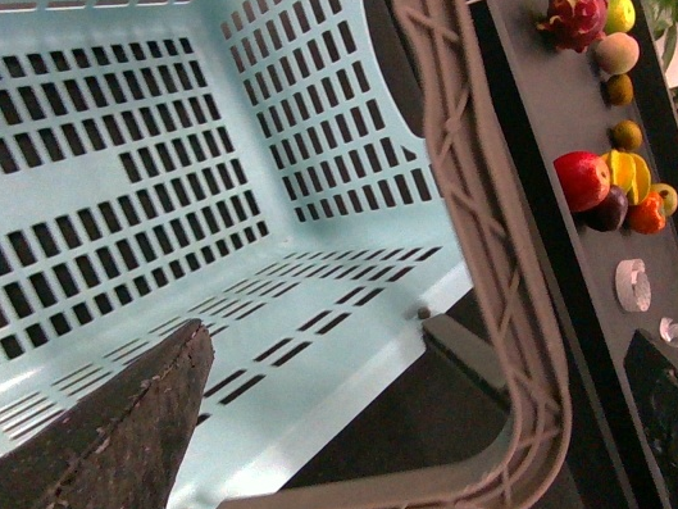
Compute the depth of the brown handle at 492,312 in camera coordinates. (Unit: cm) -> 11.1 centimeters
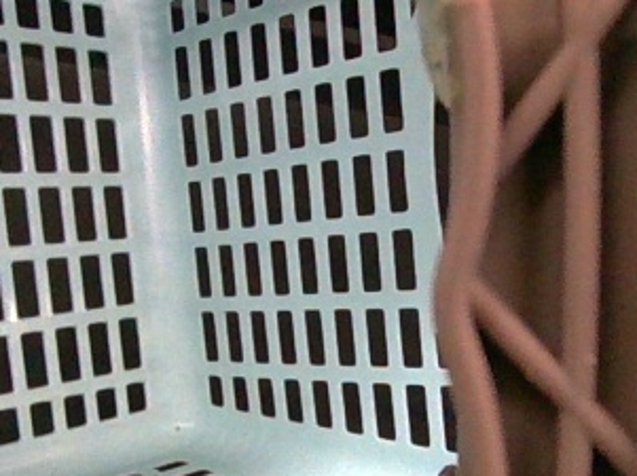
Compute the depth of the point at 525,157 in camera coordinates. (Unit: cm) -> 6.7 centimeters
